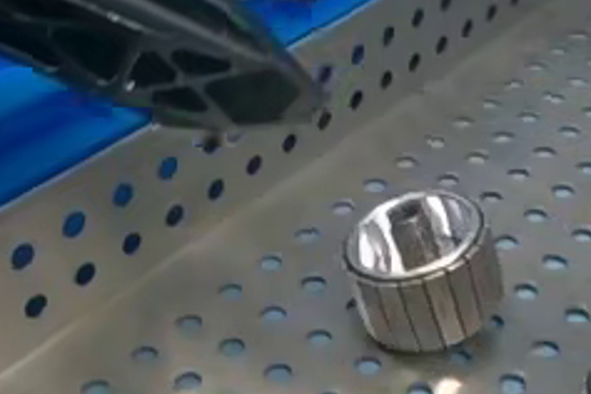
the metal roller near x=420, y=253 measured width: 37 mm
